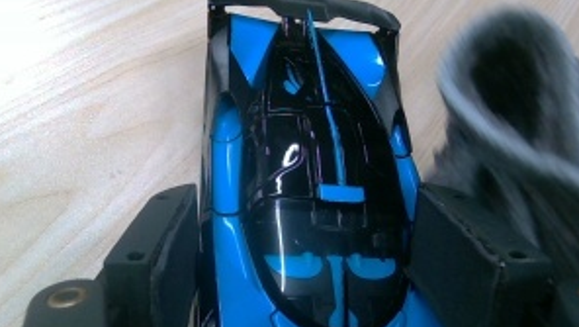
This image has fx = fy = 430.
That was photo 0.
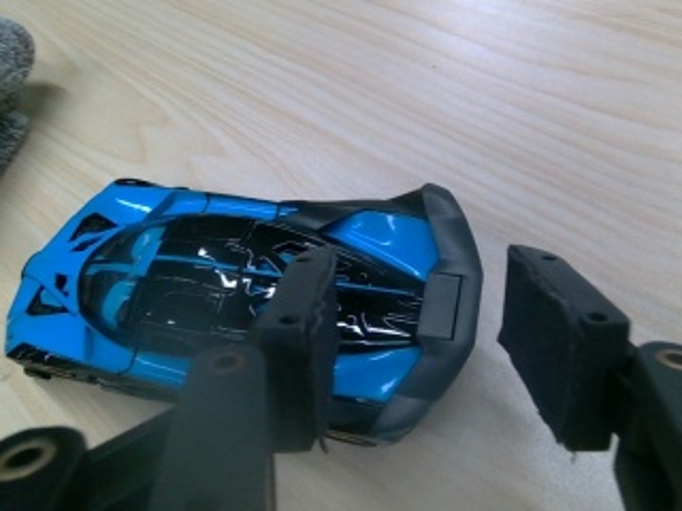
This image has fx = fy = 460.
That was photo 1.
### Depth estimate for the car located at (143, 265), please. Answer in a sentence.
The range from the camera to the car located at (143, 265) is 0.142 m.

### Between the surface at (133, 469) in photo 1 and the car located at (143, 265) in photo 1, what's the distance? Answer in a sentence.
The straight-line distance between the surface at (133, 469) in photo 1 and the car located at (143, 265) in photo 1 is 0.088 m.

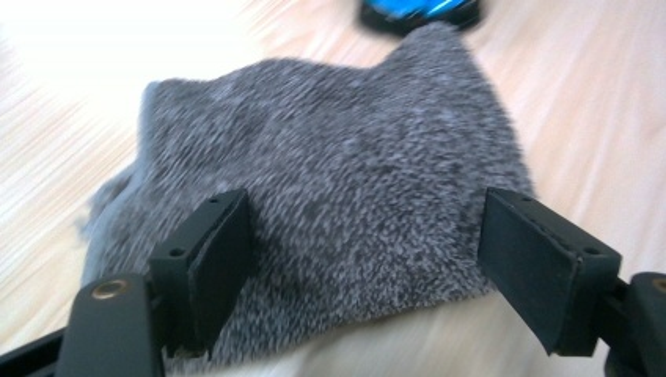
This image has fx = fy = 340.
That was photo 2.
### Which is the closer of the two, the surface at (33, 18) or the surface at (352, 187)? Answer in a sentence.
In the depth comparison of the surface at (33, 18) and the surface at (352, 187), the closer one is the surface at (352, 187).

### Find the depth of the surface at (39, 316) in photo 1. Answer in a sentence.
The distance from the camera to the surface at (39, 316) in photo 1 is 0.145 m.

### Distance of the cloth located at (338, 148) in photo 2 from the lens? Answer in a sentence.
Judging by eye, the cloth located at (338, 148) in photo 2 is 0.103 m from the camera.

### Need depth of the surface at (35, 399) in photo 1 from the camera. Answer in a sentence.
From the lens, the surface at (35, 399) in photo 1 is about 0.159 m away.

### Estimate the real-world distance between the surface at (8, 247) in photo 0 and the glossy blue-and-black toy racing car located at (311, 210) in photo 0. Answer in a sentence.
The distance from the surface at (8, 247) in photo 0 to the glossy blue-and-black toy racing car located at (311, 210) in photo 0 is 0.086 m.

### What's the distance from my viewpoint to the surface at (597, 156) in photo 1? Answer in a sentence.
The distance from the camera to the surface at (597, 156) in photo 1 is 0.159 m.

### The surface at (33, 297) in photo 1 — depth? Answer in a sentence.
The camera is separated from the surface at (33, 297) in photo 1 by 0.152 m.

